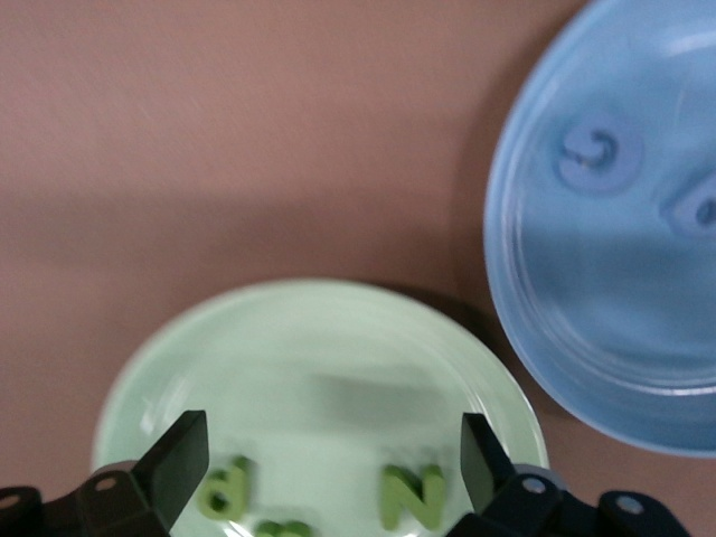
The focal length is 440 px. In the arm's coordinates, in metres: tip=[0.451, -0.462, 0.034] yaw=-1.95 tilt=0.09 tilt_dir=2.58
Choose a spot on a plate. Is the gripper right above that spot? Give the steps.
Plate: pixel (327, 383)
Going straight down, the gripper lands at: (340, 392)
Error right in the image: about -0.006 m
Error up in the image: about 0.004 m
Image right, in the arm's axes = (cos(yaw), sin(yaw)) = (cos(-1.95), sin(-1.95)) = (-0.370, -0.929)
Image up, in the arm's axes = (-sin(yaw), cos(yaw)) = (0.929, -0.370)
Move = error right * image right + error up * image up = -0.006 * (-0.370, -0.929) + 0.004 * (0.929, -0.370) = (0.006, 0.004) m
Goal = tip + move = (0.451, -0.462) + (0.006, 0.004) = (0.457, -0.458) m
Length of the move = sqrt(0.006^2 + 0.004^2) = 0.007 m
Lined up (within 0.02 m)? 0.007 < 0.02, so yes
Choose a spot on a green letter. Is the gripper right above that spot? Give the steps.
Green letter: pixel (401, 491)
Going straight down, the gripper lands at: (340, 392)
Error right in the image: about 0.027 m
Error up in the image: about -0.049 m
Image right, in the arm's axes = (cos(yaw), sin(yaw)) = (cos(-1.95), sin(-1.95)) = (-0.370, -0.929)
Image up, in the arm's axes = (-sin(yaw), cos(yaw)) = (0.929, -0.370)
Move = error right * image right + error up * image up = 0.027 * (-0.370, -0.929) + (-0.049) * (0.929, -0.370) = (-0.056, -0.007) m
Goal = tip + move = (0.451, -0.462) + (-0.056, -0.007) = (0.395, -0.469) m
Length of the move = sqrt((-0.056)^2 + (-0.007)^2) = 0.056 m
Lined up (within 0.02 m)? 0.056 >= 0.02, so no
